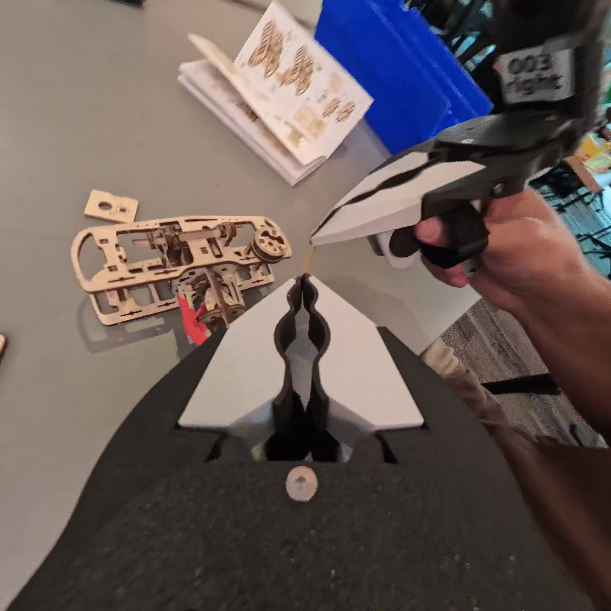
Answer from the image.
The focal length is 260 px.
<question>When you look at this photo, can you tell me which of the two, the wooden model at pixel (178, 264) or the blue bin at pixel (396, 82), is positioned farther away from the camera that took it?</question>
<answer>The blue bin</answer>
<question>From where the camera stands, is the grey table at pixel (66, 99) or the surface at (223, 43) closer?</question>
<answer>The grey table at pixel (66, 99)</answer>
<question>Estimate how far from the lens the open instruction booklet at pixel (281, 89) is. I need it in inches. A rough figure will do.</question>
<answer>13 in</answer>
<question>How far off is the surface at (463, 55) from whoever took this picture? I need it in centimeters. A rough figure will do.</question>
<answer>152 cm</answer>
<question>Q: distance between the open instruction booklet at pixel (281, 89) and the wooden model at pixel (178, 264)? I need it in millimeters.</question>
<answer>303 mm</answer>
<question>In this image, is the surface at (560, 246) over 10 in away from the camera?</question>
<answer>Nope</answer>
